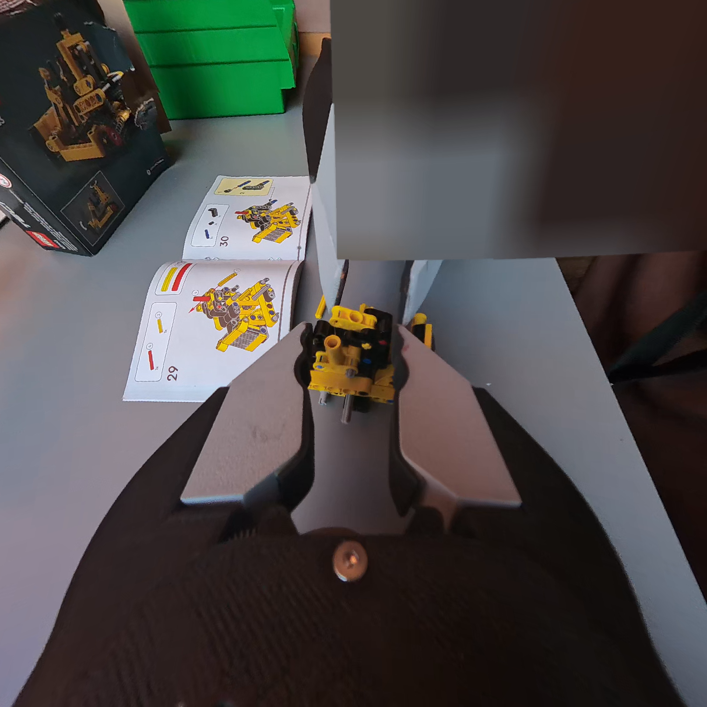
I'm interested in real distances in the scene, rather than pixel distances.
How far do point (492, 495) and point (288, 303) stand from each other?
0.164 meters

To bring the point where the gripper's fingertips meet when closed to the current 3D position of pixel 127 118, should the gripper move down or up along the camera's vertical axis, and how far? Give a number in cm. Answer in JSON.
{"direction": "up", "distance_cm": 18.9}

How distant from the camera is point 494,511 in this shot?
61mm

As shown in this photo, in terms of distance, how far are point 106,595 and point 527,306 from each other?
24.4 cm

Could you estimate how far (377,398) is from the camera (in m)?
0.168

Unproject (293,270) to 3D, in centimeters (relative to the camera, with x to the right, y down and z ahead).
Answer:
(-4.3, -5.9, 21.2)

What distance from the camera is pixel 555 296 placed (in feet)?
0.714

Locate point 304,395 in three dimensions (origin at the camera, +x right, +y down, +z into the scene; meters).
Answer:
(-0.015, 0.013, 0.090)

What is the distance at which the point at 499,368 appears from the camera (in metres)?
0.189

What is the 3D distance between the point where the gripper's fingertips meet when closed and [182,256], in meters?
0.181

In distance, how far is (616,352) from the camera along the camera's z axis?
20.4cm

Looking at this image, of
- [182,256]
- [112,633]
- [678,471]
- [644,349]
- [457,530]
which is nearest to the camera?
[112,633]

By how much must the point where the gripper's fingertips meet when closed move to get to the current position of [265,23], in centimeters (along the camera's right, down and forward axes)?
(-8.7, -31.2, 14.1)

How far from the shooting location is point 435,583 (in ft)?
0.155

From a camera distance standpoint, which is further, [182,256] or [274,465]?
[182,256]

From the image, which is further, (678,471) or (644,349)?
(644,349)

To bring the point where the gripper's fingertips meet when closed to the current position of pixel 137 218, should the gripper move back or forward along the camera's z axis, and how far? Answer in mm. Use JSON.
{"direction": "forward", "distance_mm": 119}

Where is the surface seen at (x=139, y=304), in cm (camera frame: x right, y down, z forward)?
(-15.9, -3.6, 22.1)

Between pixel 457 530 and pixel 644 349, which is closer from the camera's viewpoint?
pixel 457 530

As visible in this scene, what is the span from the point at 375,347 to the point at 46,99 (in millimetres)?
277

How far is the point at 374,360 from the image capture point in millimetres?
146

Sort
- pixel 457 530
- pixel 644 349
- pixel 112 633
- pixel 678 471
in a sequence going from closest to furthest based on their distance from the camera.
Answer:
pixel 112 633 → pixel 457 530 → pixel 678 471 → pixel 644 349

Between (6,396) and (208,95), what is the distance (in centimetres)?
36.5

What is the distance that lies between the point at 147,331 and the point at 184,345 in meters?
0.029

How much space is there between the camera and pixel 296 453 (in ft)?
0.237

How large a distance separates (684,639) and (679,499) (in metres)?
0.063

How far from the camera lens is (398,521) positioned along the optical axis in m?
0.148
